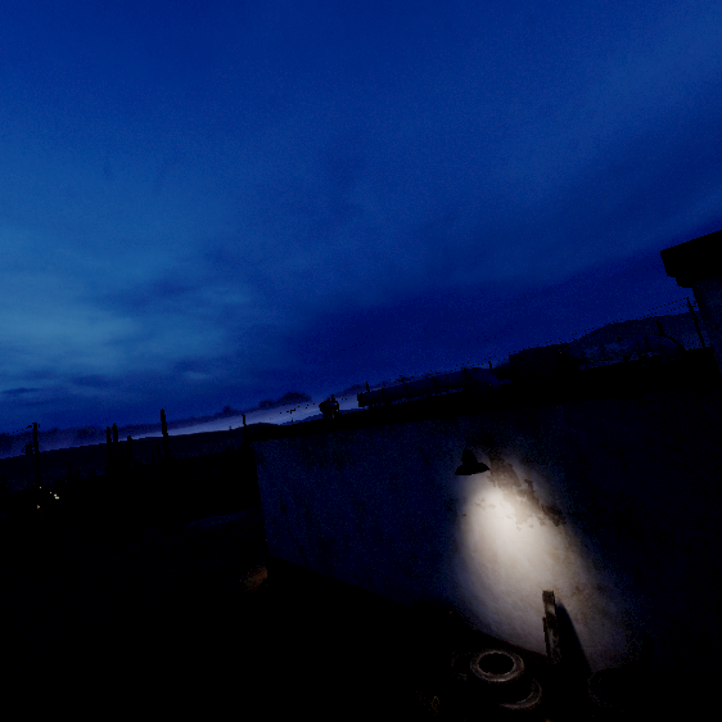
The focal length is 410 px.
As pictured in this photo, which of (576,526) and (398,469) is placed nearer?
(576,526)

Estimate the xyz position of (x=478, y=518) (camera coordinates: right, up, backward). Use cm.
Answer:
(172, -231, -622)

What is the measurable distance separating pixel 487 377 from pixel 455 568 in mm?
4317

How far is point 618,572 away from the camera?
190 inches

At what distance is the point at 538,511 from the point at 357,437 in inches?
145

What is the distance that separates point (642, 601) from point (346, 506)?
5.30 meters

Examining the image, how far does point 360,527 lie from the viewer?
8436 mm

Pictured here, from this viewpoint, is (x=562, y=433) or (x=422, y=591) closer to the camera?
(x=562, y=433)

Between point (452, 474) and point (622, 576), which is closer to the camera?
point (622, 576)

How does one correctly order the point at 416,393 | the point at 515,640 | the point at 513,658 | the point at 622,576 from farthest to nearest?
the point at 416,393, the point at 515,640, the point at 513,658, the point at 622,576

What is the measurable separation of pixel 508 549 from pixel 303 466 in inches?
209

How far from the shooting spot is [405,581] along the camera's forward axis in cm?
754

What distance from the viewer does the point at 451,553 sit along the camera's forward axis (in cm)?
667

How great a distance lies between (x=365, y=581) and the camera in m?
8.44

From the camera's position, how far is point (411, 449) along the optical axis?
7152 mm

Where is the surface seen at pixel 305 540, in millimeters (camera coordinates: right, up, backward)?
(-1375, -4355, -10173)

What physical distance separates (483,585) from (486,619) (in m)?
0.50

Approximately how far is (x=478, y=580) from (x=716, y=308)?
511 centimetres

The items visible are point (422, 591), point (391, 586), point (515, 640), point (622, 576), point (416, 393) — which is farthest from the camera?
point (416, 393)

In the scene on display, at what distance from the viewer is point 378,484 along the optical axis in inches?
311

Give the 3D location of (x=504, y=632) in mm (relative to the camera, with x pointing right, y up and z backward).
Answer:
(2009, -3828, -6062)

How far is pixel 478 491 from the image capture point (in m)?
6.18

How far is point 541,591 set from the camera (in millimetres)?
5568
